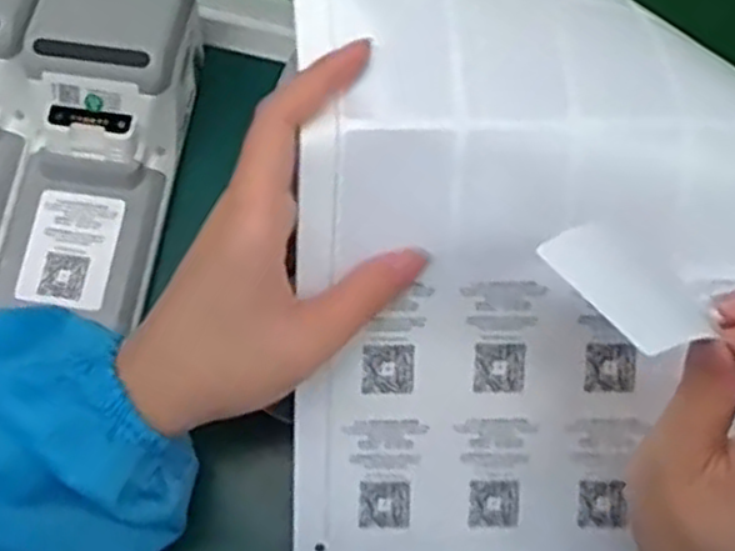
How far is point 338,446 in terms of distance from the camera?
1.318ft

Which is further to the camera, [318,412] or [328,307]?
[318,412]

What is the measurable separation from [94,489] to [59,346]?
0.195ft

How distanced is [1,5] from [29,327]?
0.585 ft

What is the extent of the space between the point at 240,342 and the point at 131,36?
175 mm

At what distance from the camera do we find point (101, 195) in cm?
45.4

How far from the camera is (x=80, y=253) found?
44.9 cm

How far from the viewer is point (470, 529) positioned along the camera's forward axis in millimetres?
418

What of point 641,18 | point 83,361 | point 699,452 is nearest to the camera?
point 699,452

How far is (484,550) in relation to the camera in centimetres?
42.1

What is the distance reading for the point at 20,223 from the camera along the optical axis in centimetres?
45.4

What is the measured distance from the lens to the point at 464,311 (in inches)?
15.47

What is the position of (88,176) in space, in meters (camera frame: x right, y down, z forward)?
(-0.145, -0.051, 0.455)

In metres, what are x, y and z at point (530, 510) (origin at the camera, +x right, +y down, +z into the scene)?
(0.073, 0.105, 0.420)

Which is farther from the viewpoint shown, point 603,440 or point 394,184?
point 603,440

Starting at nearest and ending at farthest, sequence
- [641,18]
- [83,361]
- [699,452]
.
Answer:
1. [699,452]
2. [83,361]
3. [641,18]

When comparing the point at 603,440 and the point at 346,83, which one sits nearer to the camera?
the point at 346,83

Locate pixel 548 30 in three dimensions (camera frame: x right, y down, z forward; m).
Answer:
(0.076, -0.104, 0.377)

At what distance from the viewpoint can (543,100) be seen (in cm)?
36.2

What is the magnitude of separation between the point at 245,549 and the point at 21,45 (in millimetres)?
274

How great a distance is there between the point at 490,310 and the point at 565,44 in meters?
0.117

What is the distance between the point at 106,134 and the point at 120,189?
0.097 feet

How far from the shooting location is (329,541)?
0.414 meters
